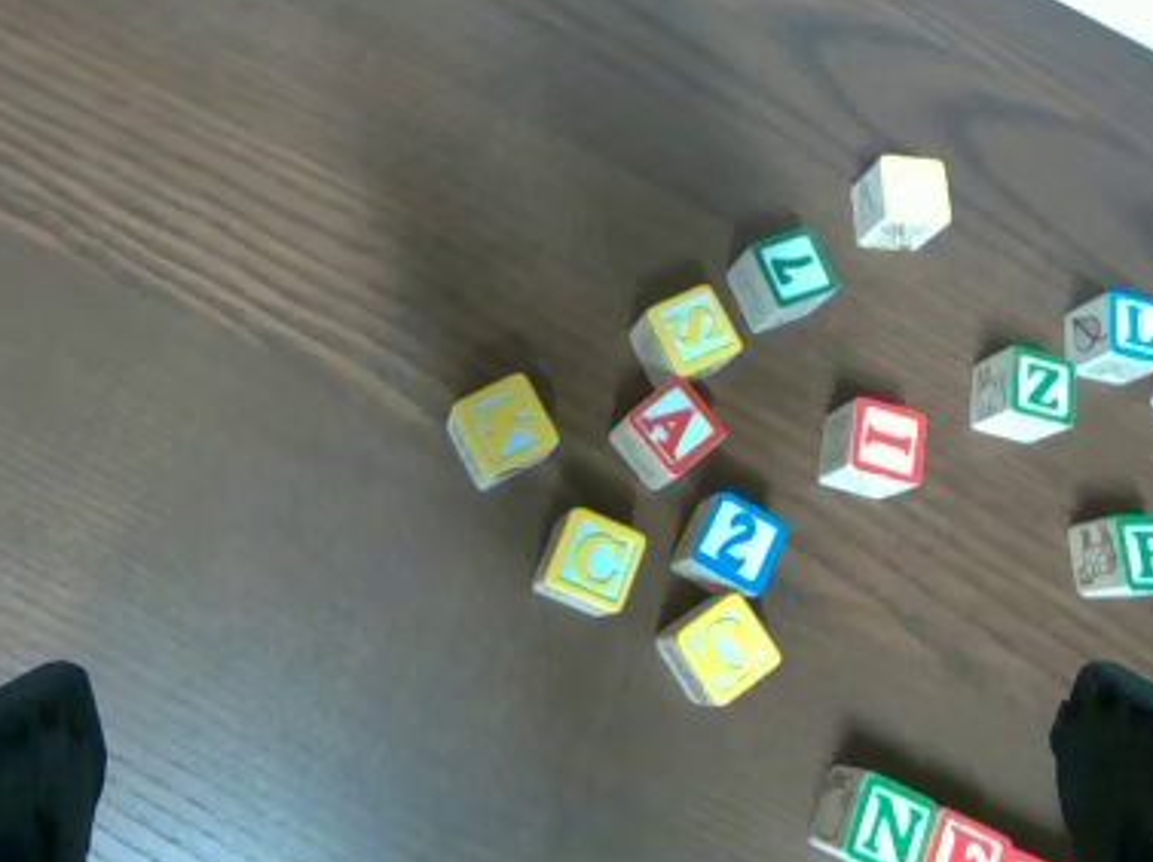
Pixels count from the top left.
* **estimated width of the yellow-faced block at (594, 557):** 3 centimeters
